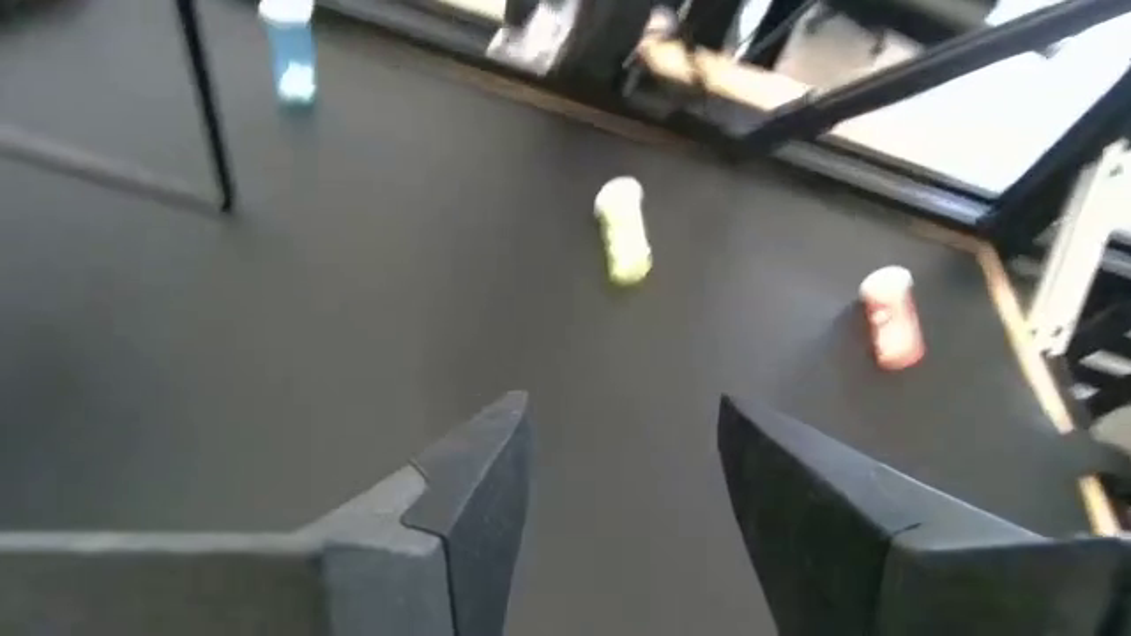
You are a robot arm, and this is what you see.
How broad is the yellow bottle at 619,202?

About 2.6 cm

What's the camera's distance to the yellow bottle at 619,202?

About 35.4 cm

